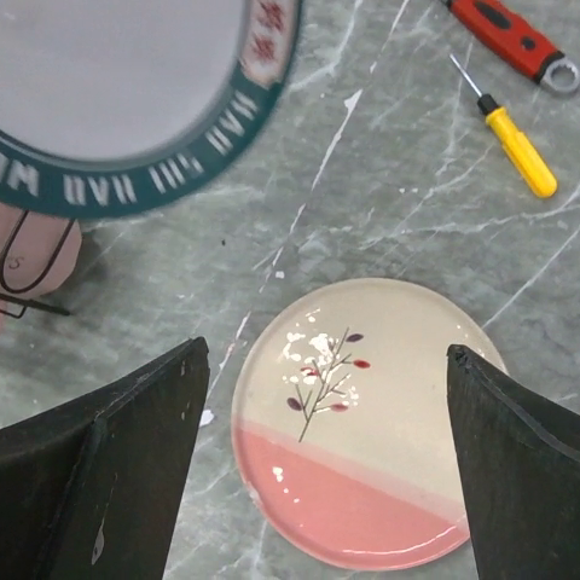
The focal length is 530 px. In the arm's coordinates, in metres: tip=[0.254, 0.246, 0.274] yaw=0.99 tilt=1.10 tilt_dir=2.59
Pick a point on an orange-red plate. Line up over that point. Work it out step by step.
Orange-red plate: at (354, 483)
Where the gripper would land: (363, 389)
Error right in the image ≈ -0.008 m
Error up in the image ≈ -0.068 m
Image right, in the arm's axes = (cos(yaw), sin(yaw)) = (cos(0.99), sin(0.99)) = (0.549, 0.836)
Image up, in the arm's axes = (-sin(yaw), cos(yaw)) = (-0.836, 0.549)
Move = error right * image right + error up * image up = -0.008 * (0.549, 0.836) + (-0.068) * (-0.836, 0.549) = (0.052, -0.044) m
Target = tip + move = (0.254, 0.246) + (0.052, -0.044) = (0.306, 0.202) m
Length of the move = sqrt(0.052^2 + (-0.044)^2) = 0.068 m
Lined up before the move (within 0.02 m)? 0.068 >= 0.02, so no
